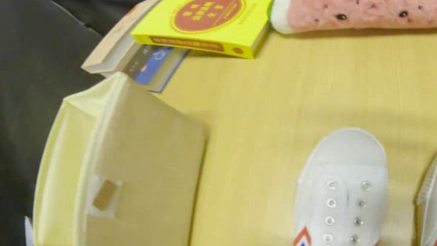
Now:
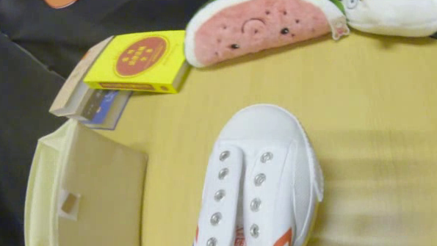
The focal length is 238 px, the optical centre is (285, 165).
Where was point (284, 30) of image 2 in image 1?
[403, 13]
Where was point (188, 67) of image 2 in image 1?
[268, 31]
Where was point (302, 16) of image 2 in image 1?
[425, 4]
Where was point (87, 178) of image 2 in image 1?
[129, 155]
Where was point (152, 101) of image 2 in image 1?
[216, 64]
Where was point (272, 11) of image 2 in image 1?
out of view
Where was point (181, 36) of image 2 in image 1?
out of view
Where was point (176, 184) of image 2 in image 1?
[251, 172]
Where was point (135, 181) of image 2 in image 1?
[191, 162]
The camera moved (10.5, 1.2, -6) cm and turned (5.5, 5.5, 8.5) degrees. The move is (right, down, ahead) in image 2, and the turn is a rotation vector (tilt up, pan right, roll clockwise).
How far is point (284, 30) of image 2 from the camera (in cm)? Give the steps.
Match in image 1: (403, 13)
Lens distortion: too large to triangulate
Estimated depth ≈ 32.4 cm
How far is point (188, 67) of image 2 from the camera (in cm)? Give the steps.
Match in image 1: (268, 31)
Lens distortion: too large to triangulate
Estimated depth ≈ 42.8 cm
